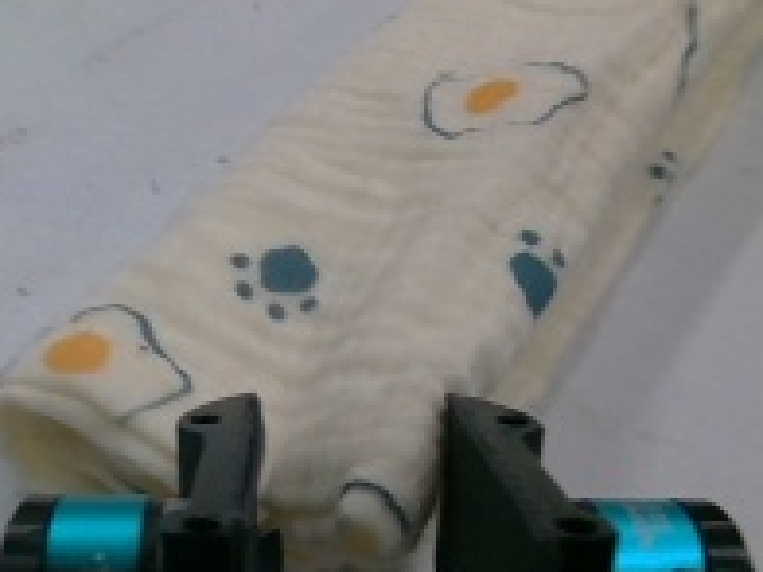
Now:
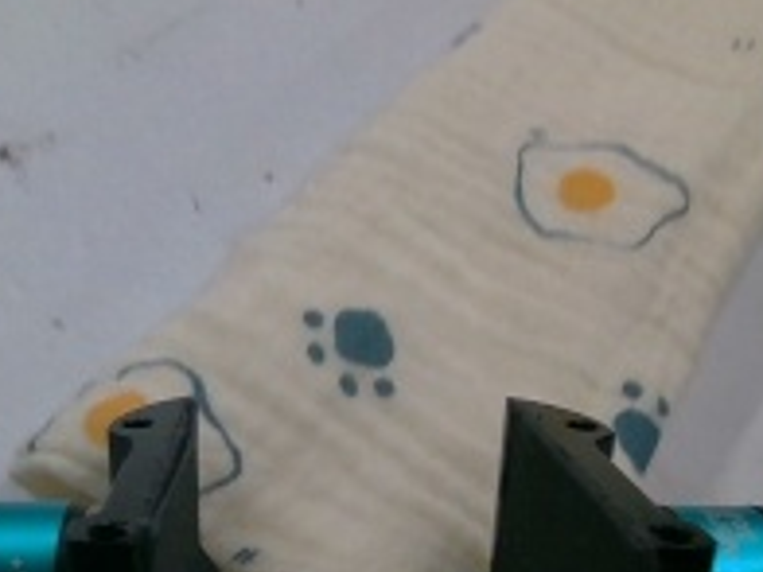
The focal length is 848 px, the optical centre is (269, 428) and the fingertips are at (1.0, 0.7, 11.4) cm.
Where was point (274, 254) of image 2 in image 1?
[206, 211]
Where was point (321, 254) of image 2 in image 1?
[246, 207]
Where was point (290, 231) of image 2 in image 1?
[219, 191]
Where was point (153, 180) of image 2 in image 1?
[114, 166]
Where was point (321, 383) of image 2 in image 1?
[250, 313]
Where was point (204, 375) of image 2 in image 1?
[147, 314]
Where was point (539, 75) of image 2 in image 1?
[445, 38]
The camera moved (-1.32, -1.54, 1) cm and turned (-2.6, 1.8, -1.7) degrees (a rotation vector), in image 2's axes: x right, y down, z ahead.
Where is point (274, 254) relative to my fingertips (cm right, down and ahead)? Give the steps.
Same point in image 1: (206, 211)
Lens distortion: small
With the camera's turn undone = (206, 211) rotated by (2.6, -1.8, 1.7) degrees = (185, 167)
Shift in x = 185 − 274 = -89 px
Pixels from centre = 185 − 269 = -84 px
Depth = (focal length × move right − pixels from centre × move ahead) / shift = (848 × (-1.32) − (-84) × 1) / (-89) = (-1119.36 − (-84)) / (-89) = -1035.36 / (-89) = 11.6 cm
Right of the camera = (x − centre x) × depth / focal length = (274 − 269) × 11.6 / 848 = 0.1 cm
Down from the camera = (y − centre y) × depth / focal length = (254 − 428) × 11.6 / 848 = -2.4 cm
Offset = (right, down, depth) − fingertips = (0.1, -2.4, 11.6) − (1.0, 0.7, 11.4) = (-0.9, -3.1, 0.2) cm
Between the fingers? no
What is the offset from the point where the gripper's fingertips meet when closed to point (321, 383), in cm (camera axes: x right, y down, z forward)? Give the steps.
Same point in image 1: (250, 313)
Lens distortion: small
With the camera's turn undone = (250, 313) rotated by (2.6, -1.8, 1.7) degrees = (227, 272)
Shift in y = 272 − 383 = -111 px
Pixels from centre = 272 − 428 = -156 px
Depth = (focal length × move down − pixels from centre × move ahead) / shift = (848 × (-1.54) − (-156) × 1) / (-111) = (-1305.92 − (-156)) / (-111) = -1149.92 / (-111) = 10.4 cm
Right of the camera = (x − centre x) × depth / focal length = (321 − 269) × 10.4 / 848 = 0.6 cm
Down from the camera = (y − centre y) × depth / focal length = (383 − 428) × 10.4 / 848 = -0.6 cm
Offset = (right, down, depth) − fingertips = (0.6, -0.6, 10.4) − (1.0, 0.7, 11.4) = (-0.4, -1.3, -1.0) cm
Between the fingers? maybe
